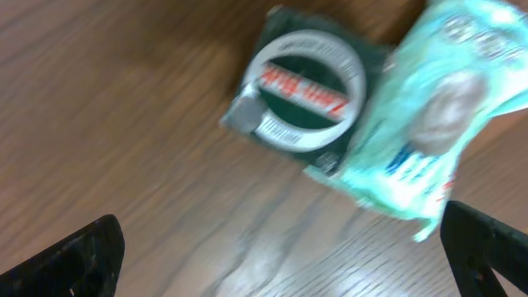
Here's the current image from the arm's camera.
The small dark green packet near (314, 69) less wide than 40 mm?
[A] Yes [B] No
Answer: [B]
